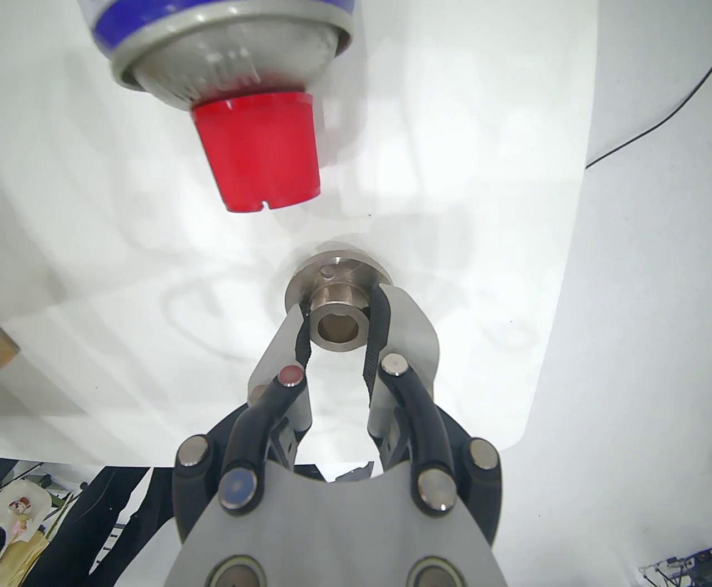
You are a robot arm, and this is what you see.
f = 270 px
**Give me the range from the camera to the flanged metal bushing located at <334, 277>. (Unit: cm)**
12.7cm

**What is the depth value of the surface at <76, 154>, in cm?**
11.7cm

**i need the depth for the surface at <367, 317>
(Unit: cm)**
12.1cm

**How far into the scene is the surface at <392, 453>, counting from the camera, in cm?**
7.7cm

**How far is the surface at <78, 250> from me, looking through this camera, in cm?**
14.6cm

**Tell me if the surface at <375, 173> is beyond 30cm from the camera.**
No

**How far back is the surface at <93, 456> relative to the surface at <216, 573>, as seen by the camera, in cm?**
25.6cm

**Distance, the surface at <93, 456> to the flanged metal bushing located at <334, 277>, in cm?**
39.9cm

